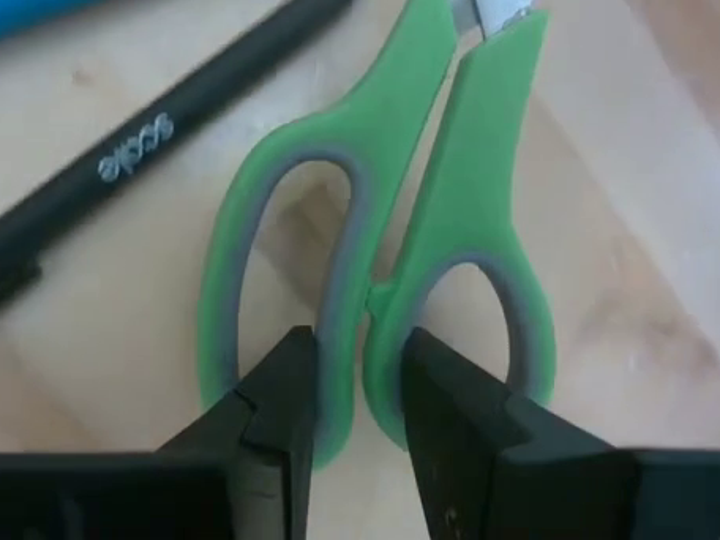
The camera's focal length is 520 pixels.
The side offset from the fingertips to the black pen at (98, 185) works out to 5.3 centimetres to the left.
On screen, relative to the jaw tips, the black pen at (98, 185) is higher.
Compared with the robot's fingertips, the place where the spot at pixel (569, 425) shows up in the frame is lower.
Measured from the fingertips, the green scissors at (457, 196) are 3.8 centimetres away.
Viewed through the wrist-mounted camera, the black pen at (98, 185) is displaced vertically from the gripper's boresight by 3.2 centimetres up.
